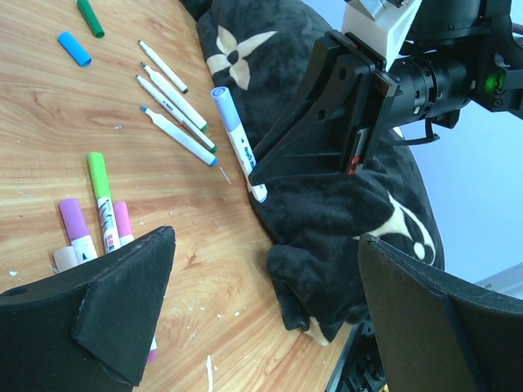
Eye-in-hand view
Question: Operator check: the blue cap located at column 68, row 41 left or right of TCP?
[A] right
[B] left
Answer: B

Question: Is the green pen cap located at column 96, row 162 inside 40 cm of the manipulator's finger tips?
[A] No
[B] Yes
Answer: B

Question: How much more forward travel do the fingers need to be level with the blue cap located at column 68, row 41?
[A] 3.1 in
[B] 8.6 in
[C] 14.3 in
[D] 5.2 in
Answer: B

